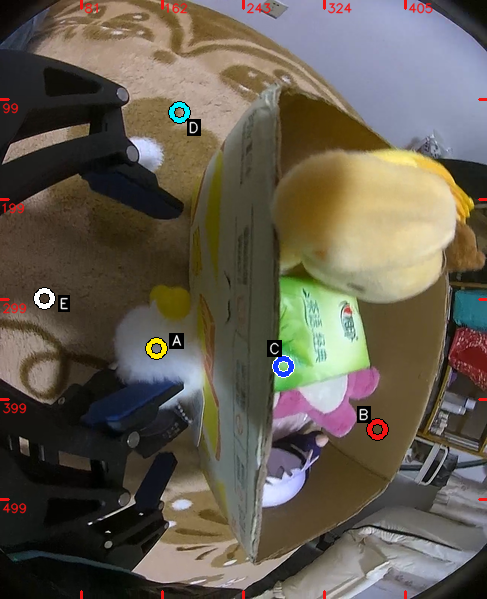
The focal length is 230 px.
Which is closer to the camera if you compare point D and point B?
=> point D
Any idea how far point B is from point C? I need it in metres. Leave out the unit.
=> 0.148
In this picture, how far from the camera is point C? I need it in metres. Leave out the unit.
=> 0.093
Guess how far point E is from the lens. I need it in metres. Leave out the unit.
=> 0.108
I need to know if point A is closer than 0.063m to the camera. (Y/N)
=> N
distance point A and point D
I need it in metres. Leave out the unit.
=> 0.167
